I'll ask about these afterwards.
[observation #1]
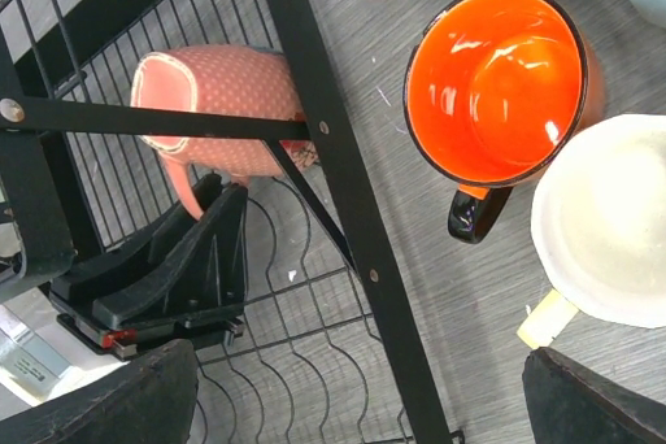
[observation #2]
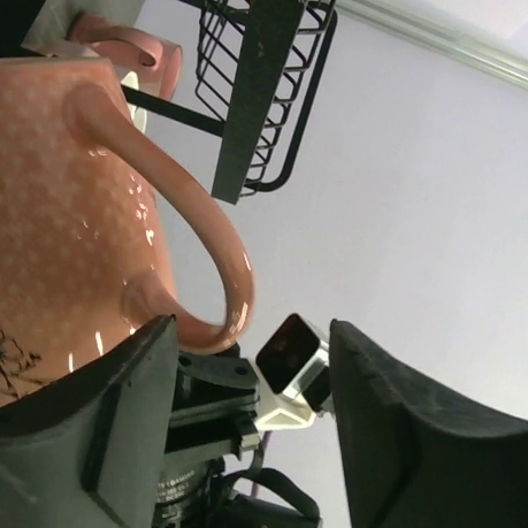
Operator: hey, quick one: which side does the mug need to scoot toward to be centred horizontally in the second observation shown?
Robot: Right.
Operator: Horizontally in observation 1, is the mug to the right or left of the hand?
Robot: Right.
